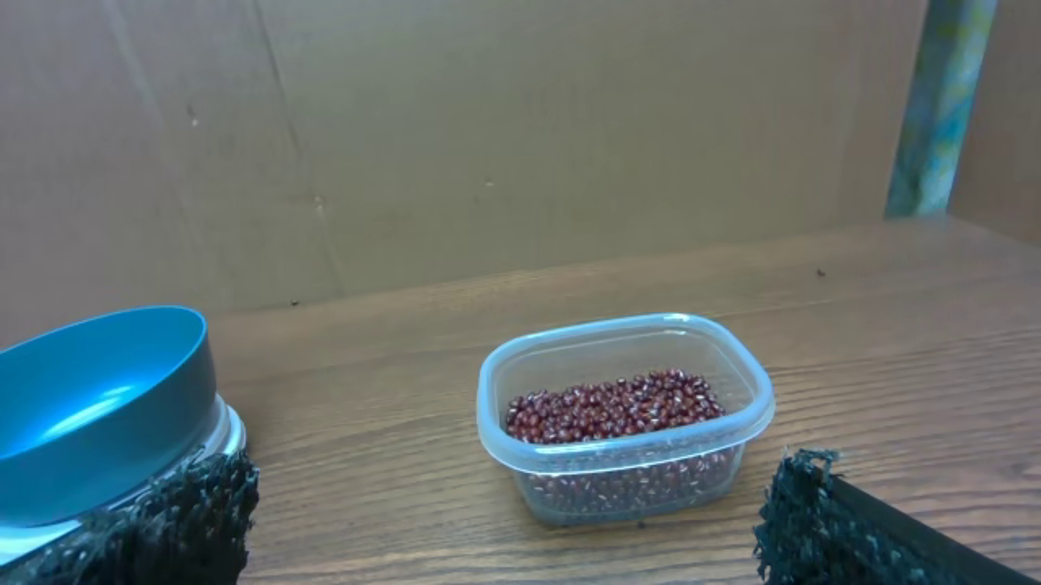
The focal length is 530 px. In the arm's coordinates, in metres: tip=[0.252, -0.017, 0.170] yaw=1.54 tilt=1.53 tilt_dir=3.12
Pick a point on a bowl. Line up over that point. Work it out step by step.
Bowl: pixel (106, 382)
Going straight down, the gripper lands: below the picture
Error right in the picture ≈ -0.332 m
Error up in the picture ≈ 0.251 m
Picture right, in the arm's axes = (cos(yaw), sin(yaw)) = (cos(1.54), sin(1.54)) = (0.031, 1.000)
Picture up, in the arm's axes = (-sin(yaw), cos(yaw)) = (-1.000, 0.031)
Move = error right · picture right + error up · picture up = -0.332 · (0.031, 1.000) + 0.251 · (-1.000, 0.031) = (-0.261, -0.324) m
Goal = tip + move = (0.252, -0.017) + (-0.261, -0.324) = (-0.009, -0.341) m
Distance to move = √((-0.261)² + (-0.324)²) = 0.416 m
Already lined up (within 0.02 m)? 0.416 ≥ 0.02, so no
